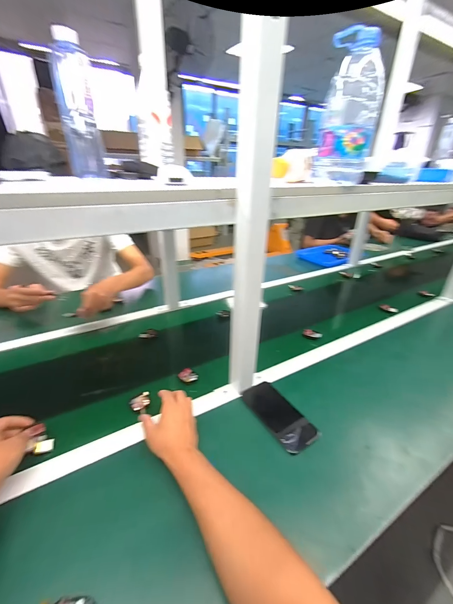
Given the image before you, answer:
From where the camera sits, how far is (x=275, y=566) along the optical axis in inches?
10.84

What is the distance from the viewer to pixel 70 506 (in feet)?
1.242

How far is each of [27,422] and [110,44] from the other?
2.615 metres

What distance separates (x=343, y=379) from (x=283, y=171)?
0.494 m

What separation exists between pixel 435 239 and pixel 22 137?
2226 mm

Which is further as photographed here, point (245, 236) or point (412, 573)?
point (412, 573)

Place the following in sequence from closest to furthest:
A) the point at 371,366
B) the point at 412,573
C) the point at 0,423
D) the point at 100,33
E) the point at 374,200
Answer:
the point at 0,423 → the point at 374,200 → the point at 371,366 → the point at 412,573 → the point at 100,33

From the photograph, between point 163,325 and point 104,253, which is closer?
point 163,325

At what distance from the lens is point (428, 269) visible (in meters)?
1.829

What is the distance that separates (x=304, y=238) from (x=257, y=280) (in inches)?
56.95

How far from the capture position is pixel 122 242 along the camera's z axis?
1030 mm

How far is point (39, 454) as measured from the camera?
449 mm

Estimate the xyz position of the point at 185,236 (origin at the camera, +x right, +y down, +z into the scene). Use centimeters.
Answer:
(-44.2, -71.4, 287.7)

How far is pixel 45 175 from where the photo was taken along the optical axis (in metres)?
0.465

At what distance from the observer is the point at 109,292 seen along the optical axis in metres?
0.852

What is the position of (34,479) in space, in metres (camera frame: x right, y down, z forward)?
(-0.289, 0.266, 0.397)

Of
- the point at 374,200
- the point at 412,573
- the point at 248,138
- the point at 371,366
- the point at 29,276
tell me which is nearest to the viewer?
the point at 248,138

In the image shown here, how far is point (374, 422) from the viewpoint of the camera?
52.4cm

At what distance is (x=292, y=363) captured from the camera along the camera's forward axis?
2.187 ft

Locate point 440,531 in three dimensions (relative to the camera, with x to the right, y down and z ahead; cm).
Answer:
(73.1, 78.3, 90.2)

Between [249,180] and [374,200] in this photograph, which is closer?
[249,180]

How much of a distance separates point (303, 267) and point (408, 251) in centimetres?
58.8

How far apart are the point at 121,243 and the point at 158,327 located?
0.391 m
